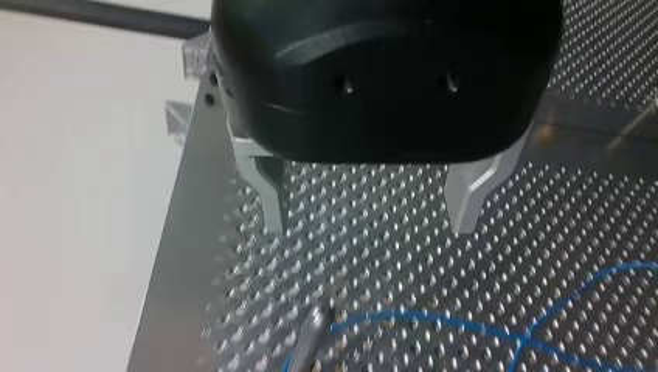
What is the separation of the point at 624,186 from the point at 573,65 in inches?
8.00

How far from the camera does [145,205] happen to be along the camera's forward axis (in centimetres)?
43.1

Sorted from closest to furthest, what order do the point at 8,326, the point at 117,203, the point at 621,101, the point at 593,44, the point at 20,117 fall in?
the point at 8,326
the point at 117,203
the point at 20,117
the point at 621,101
the point at 593,44

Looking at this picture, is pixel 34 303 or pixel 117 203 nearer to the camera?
pixel 34 303

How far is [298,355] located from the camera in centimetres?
25.9

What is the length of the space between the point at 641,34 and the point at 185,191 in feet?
2.382

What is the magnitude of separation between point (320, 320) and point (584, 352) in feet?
0.988

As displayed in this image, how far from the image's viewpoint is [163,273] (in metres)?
0.373

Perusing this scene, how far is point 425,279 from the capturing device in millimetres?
415

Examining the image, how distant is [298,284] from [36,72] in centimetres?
37.3

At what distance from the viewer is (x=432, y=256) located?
429 millimetres

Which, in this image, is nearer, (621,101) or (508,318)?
(508,318)

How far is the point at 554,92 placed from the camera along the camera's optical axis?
60.5cm

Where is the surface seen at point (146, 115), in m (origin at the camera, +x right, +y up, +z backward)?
(-0.198, 0.090, -0.499)

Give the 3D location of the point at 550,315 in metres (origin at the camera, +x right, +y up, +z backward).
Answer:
(0.191, -0.102, -0.418)

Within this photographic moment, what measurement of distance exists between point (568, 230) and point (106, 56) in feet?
1.759

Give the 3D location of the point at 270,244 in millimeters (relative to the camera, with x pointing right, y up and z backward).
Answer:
(-55, -38, -408)

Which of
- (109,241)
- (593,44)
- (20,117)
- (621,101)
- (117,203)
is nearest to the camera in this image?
(109,241)

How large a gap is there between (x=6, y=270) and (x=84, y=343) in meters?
0.092

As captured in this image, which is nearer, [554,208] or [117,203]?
[117,203]

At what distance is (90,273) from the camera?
1.207ft

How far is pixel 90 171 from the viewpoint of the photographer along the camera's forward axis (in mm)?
440

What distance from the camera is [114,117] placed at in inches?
19.23
